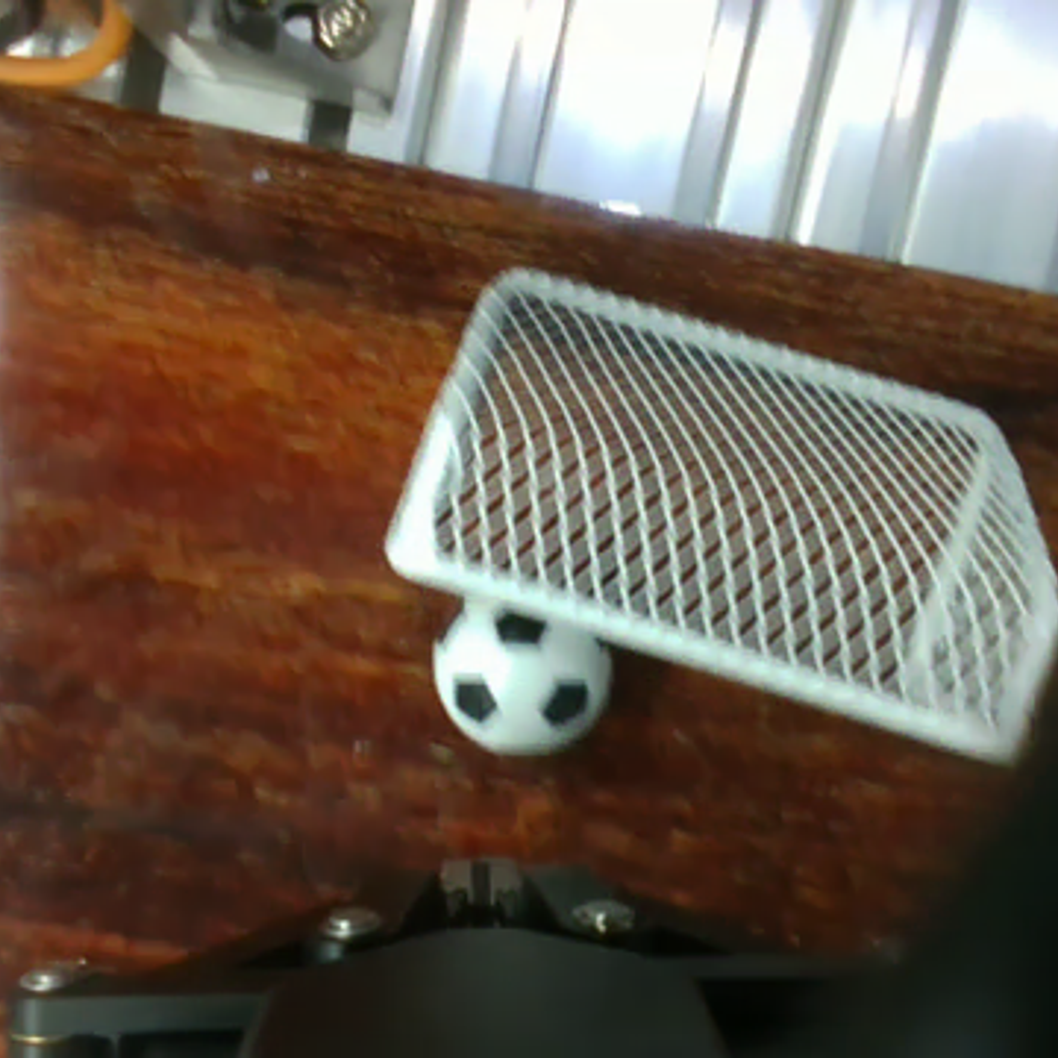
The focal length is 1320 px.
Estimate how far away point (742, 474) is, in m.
0.278
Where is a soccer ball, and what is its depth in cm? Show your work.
Position in the image: (524, 671)
Endpoints: (437, 663), (602, 707)
Size in pixels = √((602 − 437)² + (707 − 663)²) = 171 px
Real size ≈ 3.3 cm
Distance = focal length × real size ÷ size in pixels = 1320 × 3.3 ÷ 171 = 25.5 cm
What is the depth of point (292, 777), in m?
0.289
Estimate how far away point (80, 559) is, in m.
0.284
